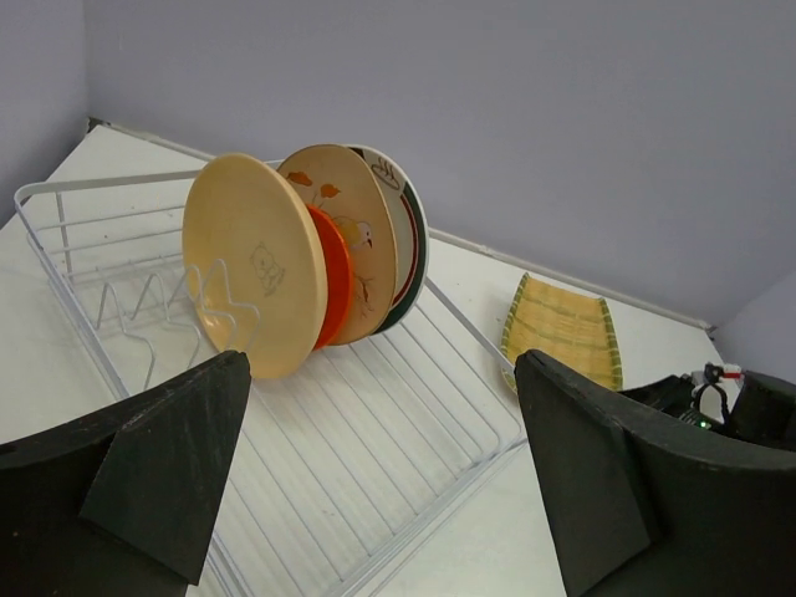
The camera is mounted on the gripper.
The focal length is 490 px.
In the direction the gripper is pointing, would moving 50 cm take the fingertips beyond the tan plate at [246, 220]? yes
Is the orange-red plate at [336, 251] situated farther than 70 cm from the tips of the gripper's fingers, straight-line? no
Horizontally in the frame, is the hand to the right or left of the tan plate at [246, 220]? right
